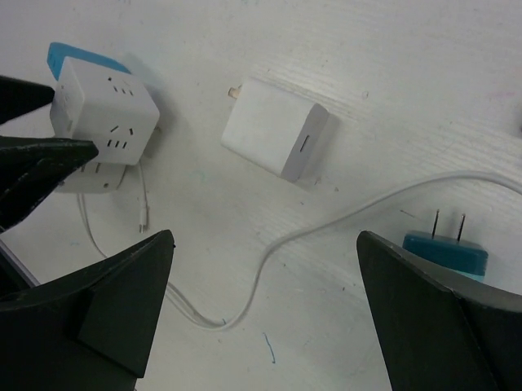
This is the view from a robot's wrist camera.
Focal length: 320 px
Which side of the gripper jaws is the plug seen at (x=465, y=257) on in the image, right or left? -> Right.
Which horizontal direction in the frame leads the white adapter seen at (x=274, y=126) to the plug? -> Right.
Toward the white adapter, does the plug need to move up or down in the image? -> Up.
